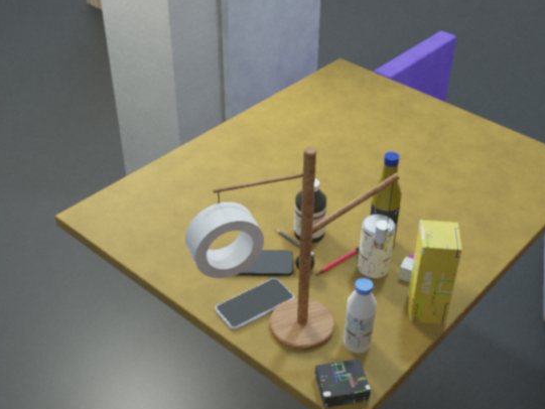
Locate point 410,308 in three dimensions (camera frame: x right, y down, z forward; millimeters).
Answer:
(266, 201, 1435)

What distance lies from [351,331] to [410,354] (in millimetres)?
125

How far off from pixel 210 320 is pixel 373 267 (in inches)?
13.54

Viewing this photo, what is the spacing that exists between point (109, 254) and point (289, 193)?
0.435 metres

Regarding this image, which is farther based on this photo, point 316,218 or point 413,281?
point 316,218

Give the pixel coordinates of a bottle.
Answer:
(360, 317)

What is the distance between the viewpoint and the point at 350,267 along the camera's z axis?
1.559 metres

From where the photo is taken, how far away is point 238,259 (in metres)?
1.205

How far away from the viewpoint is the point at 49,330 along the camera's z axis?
2.341 m

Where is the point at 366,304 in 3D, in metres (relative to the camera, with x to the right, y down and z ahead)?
(0.165, 0.176, 1.310)

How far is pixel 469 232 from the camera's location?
5.408 feet

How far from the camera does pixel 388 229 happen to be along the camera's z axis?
1.359 metres

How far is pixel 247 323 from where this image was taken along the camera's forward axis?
1433 millimetres

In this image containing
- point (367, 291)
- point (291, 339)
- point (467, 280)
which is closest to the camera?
point (367, 291)

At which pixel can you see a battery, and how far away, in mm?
(381,235), 1364 mm

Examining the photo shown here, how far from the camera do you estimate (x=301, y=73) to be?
2870 millimetres

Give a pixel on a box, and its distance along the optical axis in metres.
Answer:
(433, 271), 1.352 metres

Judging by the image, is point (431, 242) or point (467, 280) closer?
point (431, 242)

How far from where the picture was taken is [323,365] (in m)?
1.321

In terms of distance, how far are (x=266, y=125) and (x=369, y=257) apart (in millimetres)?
614
